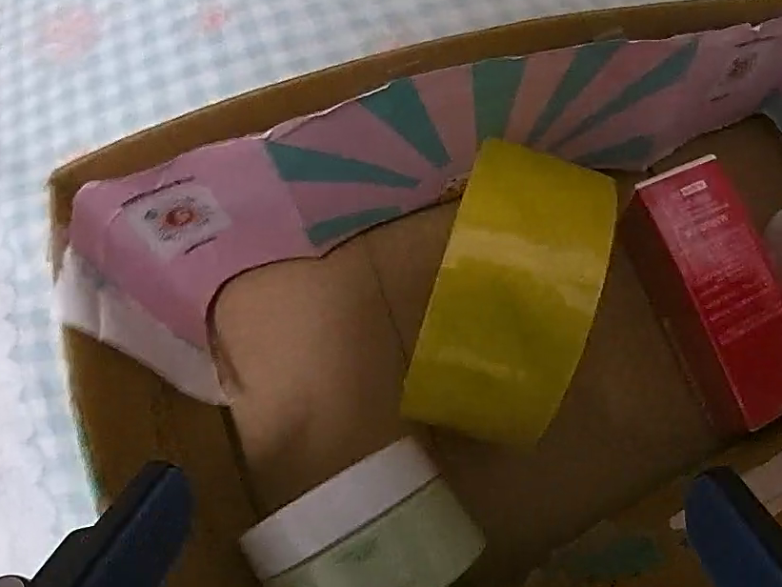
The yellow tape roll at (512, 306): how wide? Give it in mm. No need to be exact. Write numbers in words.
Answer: Forty millimetres
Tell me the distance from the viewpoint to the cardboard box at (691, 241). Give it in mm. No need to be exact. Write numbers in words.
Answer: Two hundred two millimetres
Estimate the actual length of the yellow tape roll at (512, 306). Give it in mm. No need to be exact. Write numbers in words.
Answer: Eighty-one millimetres
